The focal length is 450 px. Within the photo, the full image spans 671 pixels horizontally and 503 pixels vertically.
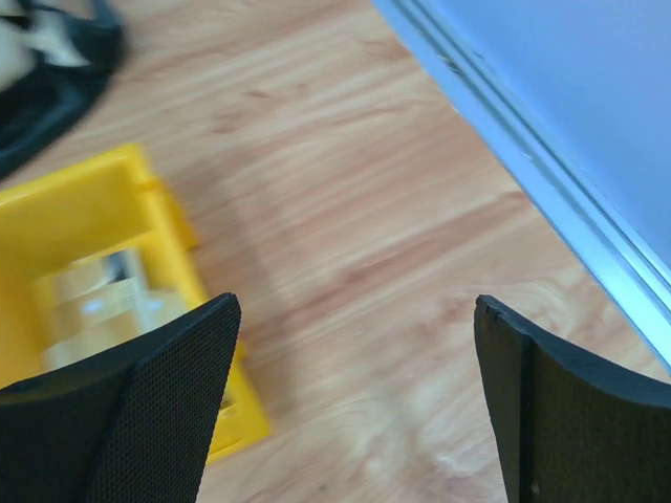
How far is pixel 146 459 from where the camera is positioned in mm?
93

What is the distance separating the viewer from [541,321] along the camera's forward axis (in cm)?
29.1

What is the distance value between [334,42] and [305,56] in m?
0.030

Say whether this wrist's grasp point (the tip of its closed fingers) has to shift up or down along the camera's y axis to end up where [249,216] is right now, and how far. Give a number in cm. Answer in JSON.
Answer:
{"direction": "up", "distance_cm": 4.4}

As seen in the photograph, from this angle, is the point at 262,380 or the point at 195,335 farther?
the point at 262,380

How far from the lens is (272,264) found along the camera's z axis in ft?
1.042

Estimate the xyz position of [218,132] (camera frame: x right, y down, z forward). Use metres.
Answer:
(-0.091, -0.094, 0.365)

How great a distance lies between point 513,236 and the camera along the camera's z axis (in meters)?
0.317

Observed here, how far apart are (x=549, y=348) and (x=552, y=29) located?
0.351 metres

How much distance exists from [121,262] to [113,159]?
0.246 ft

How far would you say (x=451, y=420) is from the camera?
0.270 m

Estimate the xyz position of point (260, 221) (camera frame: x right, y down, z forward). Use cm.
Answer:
(-5.3, -2.2, 33.1)

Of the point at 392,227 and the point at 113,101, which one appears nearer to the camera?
the point at 392,227

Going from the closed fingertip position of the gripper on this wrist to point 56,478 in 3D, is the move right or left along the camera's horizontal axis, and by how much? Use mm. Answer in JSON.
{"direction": "left", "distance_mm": 48}

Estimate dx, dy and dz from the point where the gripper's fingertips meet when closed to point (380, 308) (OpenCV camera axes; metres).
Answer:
(0.023, 0.020, 0.152)

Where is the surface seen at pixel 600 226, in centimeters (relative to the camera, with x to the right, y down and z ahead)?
(20.7, -1.9, 33.4)

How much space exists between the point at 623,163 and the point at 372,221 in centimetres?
21.2

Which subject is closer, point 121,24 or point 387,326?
point 387,326

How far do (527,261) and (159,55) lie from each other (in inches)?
13.72

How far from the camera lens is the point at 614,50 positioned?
30.7 centimetres

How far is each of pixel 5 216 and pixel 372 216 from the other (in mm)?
220

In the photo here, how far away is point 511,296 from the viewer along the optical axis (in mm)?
299

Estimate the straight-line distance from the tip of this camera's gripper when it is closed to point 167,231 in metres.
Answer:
0.137

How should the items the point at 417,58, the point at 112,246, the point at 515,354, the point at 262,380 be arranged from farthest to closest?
the point at 417,58 → the point at 112,246 → the point at 262,380 → the point at 515,354

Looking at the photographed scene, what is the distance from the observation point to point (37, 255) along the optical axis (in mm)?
299

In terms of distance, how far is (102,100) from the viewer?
38.2cm

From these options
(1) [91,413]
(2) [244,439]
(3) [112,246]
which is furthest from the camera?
(3) [112,246]
